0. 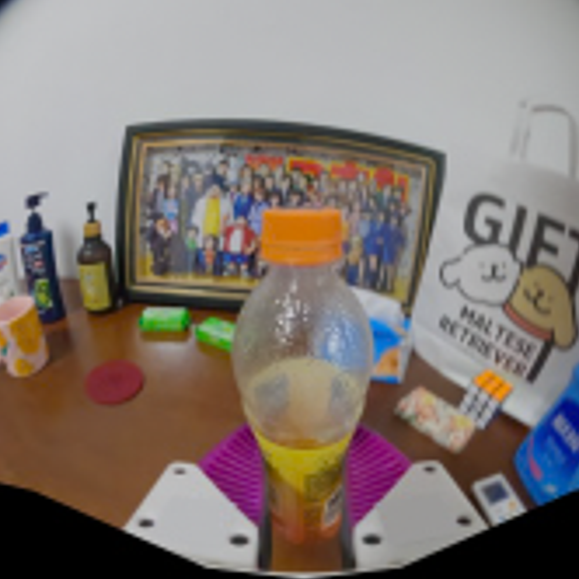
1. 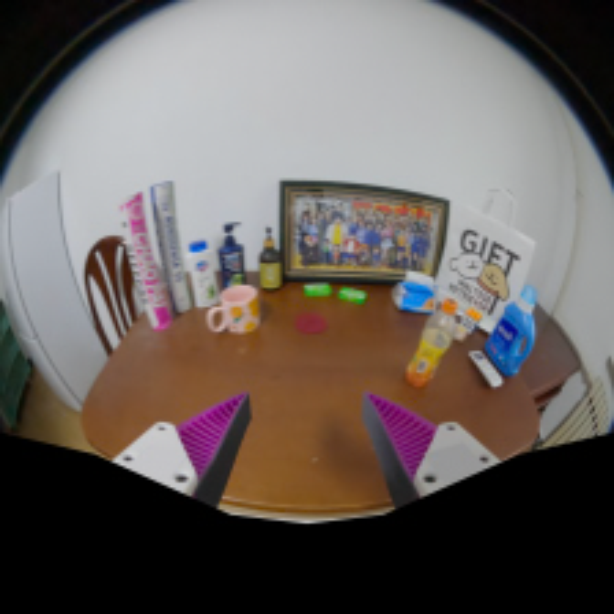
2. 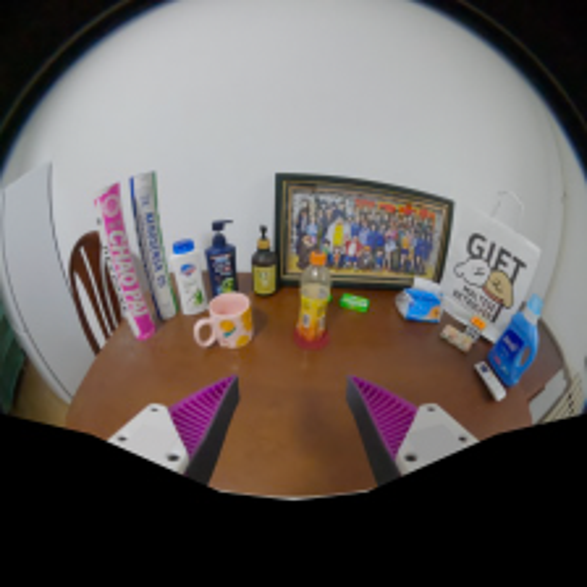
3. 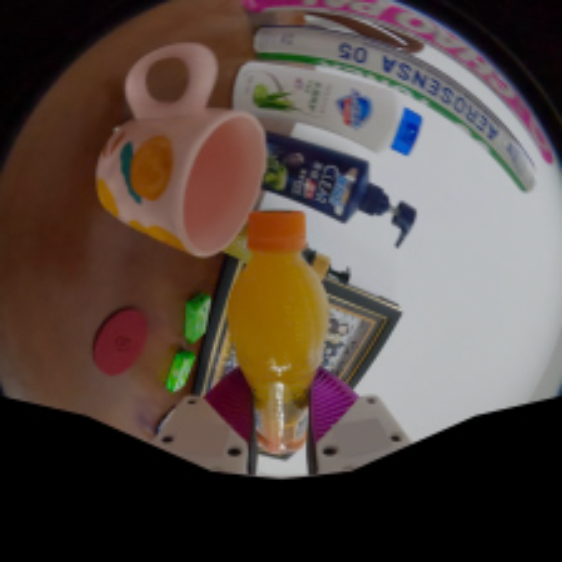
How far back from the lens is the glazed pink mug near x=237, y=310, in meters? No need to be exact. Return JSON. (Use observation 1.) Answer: {"result_m": 0.57}
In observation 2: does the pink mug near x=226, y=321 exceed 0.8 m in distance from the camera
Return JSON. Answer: {"result": false}
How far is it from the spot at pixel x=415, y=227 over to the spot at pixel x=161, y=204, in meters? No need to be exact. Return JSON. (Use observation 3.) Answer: {"result_m": 0.48}
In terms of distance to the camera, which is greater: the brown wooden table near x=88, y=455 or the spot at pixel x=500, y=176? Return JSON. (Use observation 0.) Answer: {"result": "spot at pixel x=500, y=176"}
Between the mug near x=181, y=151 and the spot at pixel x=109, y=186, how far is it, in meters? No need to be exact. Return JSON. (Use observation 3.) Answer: {"result_m": 0.07}
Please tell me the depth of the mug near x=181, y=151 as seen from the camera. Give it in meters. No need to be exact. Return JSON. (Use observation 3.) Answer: {"result_m": 0.07}
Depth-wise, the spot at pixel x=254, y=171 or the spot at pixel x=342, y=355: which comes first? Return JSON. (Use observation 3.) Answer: {"result": "spot at pixel x=254, y=171"}
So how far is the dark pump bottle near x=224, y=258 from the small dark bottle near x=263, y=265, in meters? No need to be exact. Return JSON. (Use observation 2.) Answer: {"result_m": 0.12}
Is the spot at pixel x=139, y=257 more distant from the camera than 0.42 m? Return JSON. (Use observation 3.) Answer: {"result": false}
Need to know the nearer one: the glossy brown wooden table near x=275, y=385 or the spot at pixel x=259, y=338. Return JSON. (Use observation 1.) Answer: {"result": "glossy brown wooden table near x=275, y=385"}
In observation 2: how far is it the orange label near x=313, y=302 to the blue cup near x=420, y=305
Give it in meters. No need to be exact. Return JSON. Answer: {"result_m": 0.35}
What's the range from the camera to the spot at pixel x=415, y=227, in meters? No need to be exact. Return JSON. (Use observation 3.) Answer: {"result_m": 0.40}
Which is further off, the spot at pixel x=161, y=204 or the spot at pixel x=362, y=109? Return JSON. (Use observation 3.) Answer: {"result": "spot at pixel x=362, y=109"}
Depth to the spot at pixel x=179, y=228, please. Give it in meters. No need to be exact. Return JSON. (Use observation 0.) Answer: {"result_m": 0.53}
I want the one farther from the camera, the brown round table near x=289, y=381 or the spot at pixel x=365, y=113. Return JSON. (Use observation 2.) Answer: {"result": "spot at pixel x=365, y=113"}
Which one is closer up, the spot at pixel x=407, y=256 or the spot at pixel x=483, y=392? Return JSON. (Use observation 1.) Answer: {"result": "spot at pixel x=483, y=392"}
